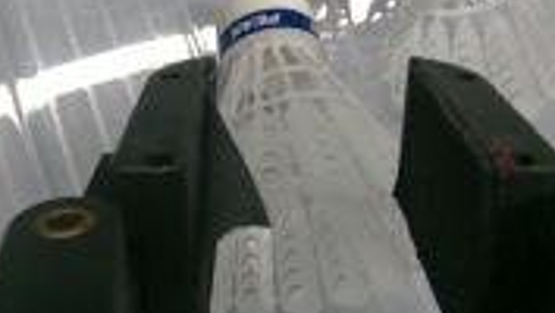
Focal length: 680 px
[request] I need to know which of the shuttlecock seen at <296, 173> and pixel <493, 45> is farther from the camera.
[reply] pixel <493, 45>
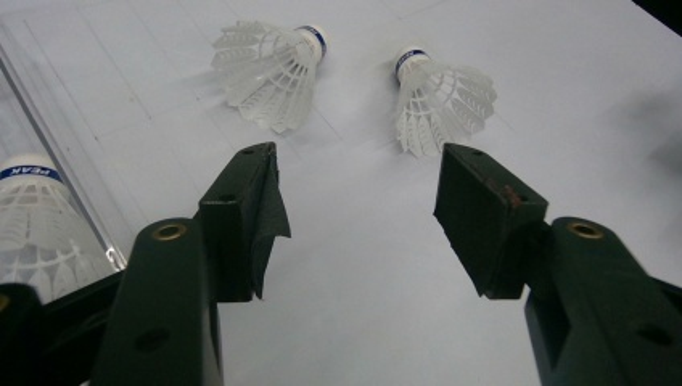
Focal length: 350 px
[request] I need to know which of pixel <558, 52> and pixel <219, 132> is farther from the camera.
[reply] pixel <558, 52>
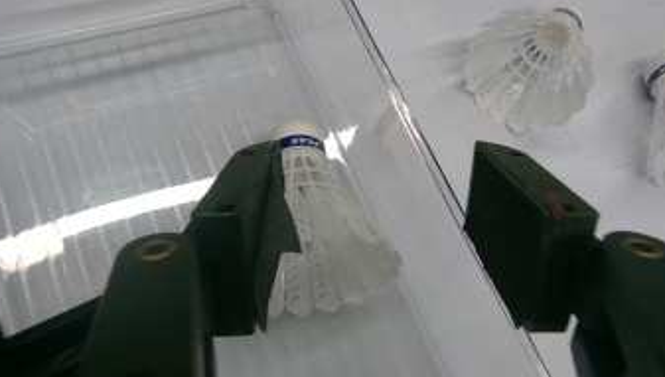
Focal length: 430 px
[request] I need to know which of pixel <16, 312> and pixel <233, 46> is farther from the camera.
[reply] pixel <233, 46>
